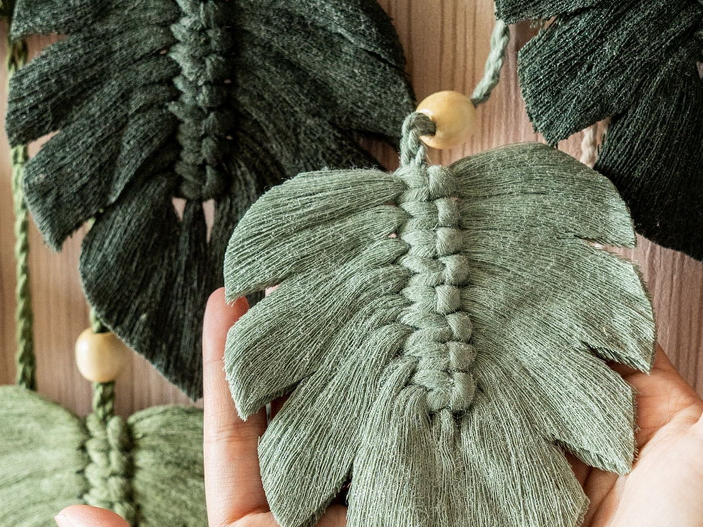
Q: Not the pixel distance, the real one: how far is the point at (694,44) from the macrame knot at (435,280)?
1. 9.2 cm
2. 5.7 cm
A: 1.
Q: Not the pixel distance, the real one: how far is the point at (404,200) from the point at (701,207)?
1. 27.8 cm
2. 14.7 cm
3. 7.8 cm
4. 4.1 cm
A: 3.
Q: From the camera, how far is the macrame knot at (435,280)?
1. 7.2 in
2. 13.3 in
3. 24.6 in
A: 2.
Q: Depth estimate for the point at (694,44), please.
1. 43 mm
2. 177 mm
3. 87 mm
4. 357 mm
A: 4.
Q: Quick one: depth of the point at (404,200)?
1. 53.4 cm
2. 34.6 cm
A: 2.
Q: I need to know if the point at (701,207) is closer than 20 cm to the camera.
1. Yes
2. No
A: 2.
